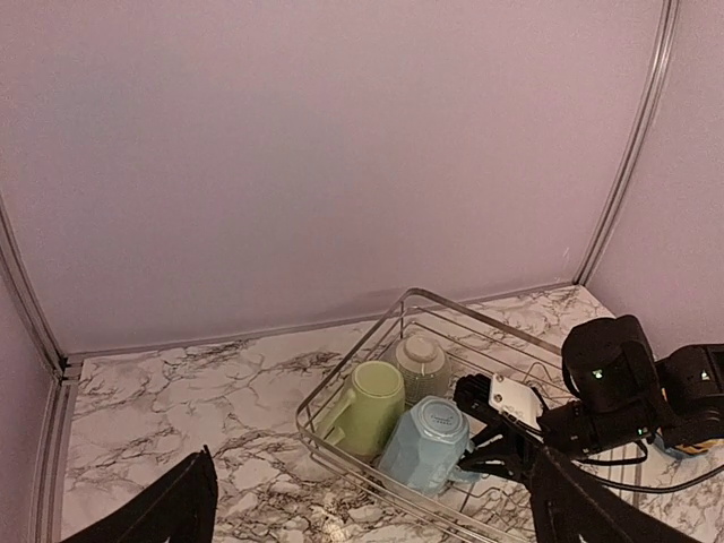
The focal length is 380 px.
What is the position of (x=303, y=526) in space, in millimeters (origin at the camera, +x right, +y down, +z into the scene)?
(-75, 284, 372)

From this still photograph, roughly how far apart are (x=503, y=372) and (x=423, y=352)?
192mm

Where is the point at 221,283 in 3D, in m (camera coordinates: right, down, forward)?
(-0.230, 0.007, 0.565)

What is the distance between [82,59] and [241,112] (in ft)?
0.735

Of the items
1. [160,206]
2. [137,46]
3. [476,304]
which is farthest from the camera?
[476,304]

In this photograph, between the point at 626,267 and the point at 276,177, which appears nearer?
the point at 276,177

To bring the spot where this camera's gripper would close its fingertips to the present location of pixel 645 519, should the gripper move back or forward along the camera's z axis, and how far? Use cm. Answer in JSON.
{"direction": "back", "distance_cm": 4.2}

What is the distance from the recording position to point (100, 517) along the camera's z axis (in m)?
0.317

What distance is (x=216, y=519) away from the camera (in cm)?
35.9

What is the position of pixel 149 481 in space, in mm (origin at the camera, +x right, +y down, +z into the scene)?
(-274, 252, 377)

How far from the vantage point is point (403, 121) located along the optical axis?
0.522 metres

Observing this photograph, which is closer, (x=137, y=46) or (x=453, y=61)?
(x=137, y=46)

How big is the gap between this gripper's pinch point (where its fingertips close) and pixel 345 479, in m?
0.391

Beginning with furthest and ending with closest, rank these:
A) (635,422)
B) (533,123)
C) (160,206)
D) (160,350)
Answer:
1. (533,123)
2. (160,350)
3. (160,206)
4. (635,422)

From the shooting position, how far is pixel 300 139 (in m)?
0.486

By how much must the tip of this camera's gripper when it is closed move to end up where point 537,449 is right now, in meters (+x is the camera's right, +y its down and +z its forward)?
(0.151, 0.101, 0.206)

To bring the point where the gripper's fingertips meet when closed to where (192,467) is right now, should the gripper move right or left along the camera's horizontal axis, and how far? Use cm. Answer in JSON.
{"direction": "left", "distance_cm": 4.6}

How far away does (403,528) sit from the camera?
38.2 centimetres

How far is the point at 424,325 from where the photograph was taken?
0.696 metres

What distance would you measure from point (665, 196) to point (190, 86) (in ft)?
3.043

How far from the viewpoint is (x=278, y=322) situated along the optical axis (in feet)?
2.134

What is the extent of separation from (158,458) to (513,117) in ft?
2.438

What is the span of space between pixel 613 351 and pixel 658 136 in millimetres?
727

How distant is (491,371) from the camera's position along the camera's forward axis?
24.17 inches

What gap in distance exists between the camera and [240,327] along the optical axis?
0.626 metres

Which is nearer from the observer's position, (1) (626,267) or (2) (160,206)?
(2) (160,206)

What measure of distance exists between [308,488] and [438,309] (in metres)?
0.432
